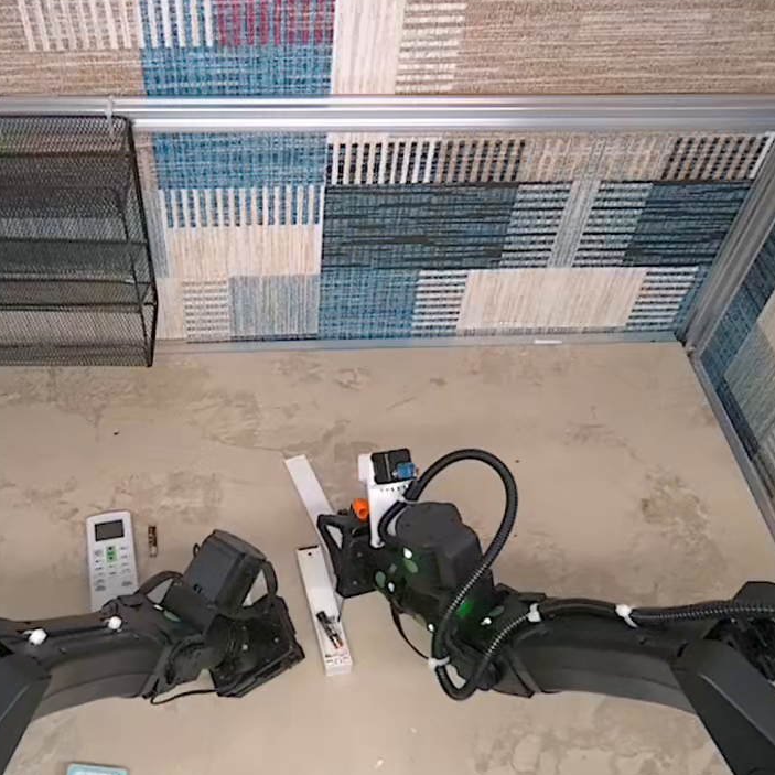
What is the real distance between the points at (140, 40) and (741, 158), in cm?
76.4
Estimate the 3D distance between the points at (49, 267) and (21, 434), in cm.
23.7
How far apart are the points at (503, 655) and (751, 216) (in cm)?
77.3
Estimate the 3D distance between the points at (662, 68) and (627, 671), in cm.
73.8
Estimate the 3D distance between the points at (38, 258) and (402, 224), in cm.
50.1
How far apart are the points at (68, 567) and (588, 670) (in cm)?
61.3
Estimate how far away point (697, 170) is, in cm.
108.1
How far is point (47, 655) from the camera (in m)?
0.524
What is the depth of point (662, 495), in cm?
107.1
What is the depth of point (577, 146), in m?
1.052
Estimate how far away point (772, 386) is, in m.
1.111
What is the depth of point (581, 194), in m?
1.114
